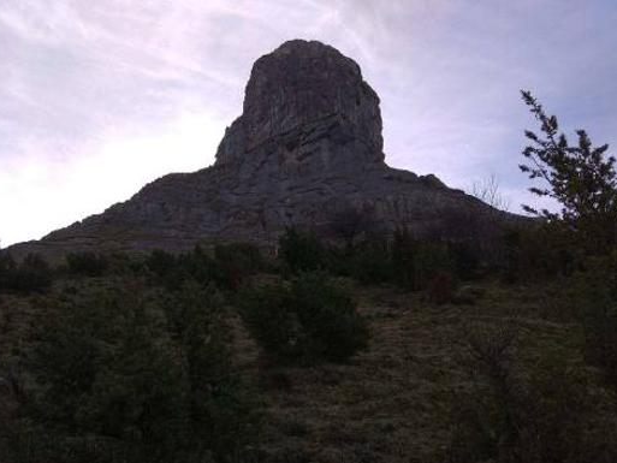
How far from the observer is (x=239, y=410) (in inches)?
303

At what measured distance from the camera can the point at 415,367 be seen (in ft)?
45.1

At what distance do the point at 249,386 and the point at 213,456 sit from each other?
1.01 m

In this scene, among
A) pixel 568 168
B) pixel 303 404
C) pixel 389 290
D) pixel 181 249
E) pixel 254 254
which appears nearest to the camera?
pixel 568 168

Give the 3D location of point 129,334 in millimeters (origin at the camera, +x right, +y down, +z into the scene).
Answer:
(-1729, 998, 7132)

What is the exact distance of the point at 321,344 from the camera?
14274 millimetres

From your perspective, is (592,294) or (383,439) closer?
(592,294)

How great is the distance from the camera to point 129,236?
7408cm

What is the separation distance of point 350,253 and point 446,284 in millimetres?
13236

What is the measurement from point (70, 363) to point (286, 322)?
6.84m

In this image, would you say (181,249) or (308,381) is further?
(181,249)

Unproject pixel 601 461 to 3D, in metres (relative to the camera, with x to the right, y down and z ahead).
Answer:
(2.13, 1.67, 5.38)

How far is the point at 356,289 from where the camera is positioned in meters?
28.0

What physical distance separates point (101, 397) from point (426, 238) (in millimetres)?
36488

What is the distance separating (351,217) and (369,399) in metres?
52.9

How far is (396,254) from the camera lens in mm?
28837

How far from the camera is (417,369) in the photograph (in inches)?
532

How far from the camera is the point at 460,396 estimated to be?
6308mm

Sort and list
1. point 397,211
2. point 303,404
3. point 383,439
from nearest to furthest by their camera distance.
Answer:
point 383,439, point 303,404, point 397,211

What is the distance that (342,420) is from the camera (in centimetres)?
1024

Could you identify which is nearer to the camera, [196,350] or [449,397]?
[449,397]

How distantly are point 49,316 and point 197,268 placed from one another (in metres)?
19.1

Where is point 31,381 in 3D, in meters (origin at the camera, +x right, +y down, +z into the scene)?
(-4.24, 2.31, 11.34)
